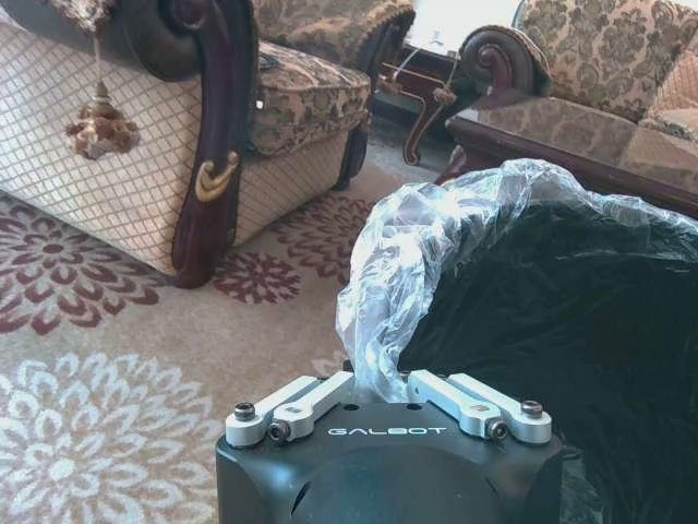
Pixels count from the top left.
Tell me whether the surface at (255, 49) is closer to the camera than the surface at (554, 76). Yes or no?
Yes.

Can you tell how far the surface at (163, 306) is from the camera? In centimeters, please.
Roughly 89.7 centimeters.

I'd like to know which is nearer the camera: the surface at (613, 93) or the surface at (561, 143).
The surface at (561, 143) is in front.

